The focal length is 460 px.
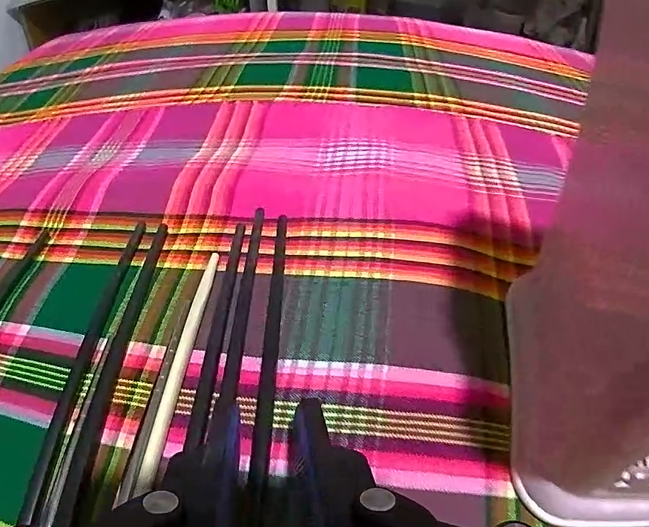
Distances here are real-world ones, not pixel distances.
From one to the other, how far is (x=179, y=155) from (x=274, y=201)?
0.224ft

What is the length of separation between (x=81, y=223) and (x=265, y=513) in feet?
0.518

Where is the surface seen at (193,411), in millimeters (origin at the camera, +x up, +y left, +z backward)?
(-46, 40, -132)

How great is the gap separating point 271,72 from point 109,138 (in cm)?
12.2

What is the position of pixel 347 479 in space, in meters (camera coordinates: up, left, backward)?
(-0.042, -0.005, -0.083)

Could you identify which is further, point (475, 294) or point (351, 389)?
point (475, 294)

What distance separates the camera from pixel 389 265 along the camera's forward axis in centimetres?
17.4

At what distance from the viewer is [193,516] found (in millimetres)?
69

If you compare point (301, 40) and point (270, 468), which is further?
point (301, 40)

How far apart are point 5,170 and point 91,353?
0.573ft

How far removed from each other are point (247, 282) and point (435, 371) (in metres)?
0.076

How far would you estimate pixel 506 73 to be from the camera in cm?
32.5

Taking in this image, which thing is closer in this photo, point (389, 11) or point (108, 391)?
point (108, 391)

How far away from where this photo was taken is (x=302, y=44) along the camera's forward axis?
13.79 inches

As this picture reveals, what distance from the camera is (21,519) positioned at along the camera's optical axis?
0.334ft

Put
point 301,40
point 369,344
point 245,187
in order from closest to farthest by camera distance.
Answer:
point 369,344, point 245,187, point 301,40

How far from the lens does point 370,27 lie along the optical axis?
38.8cm

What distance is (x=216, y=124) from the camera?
25.0cm

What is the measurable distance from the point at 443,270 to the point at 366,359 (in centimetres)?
5.1

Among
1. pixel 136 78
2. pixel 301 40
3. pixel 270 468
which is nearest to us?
pixel 270 468

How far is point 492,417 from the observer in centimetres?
13.2

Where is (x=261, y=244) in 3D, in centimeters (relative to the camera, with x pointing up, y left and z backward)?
(0.8, 2.5, -18.3)

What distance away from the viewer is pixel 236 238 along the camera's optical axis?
0.186 m
